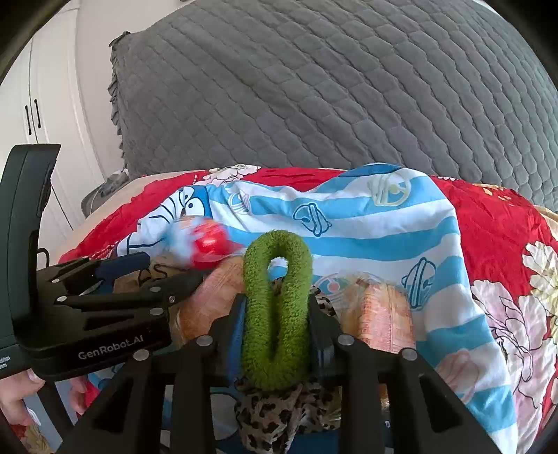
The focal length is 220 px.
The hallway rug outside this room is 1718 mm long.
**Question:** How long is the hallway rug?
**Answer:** 1718 mm

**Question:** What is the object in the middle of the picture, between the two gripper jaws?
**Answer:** It is a fuzzy green loop that looks like a scrunchie.

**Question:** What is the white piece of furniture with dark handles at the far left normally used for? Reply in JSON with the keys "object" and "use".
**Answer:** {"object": "white cupboard", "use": "storing clothes or household items"}

**Question:** Using depth, how far is the leopard-print scrunchie @ [275, 415] from the point @ [379, 314] (centimetres)?
**Answer:** 7.0 cm

**Question:** Distance of the surface at [136, 87] from the lens (centimetres)?
**Answer:** 40.4 cm

**Question:** How far from the camera would you say the point @ [379, 314] is (centimetres)?
**Answer:** 9.7 cm

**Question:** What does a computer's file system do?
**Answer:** It organises how files are stored, named and found on a drive.

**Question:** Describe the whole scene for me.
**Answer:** A black gripper reaches toward a group of small items lying on fabric with bright patterns. A grey quilted cover fills much of the background, and part of a white cupboard shows on the left. Some fingers are also visible at the lower left edge.

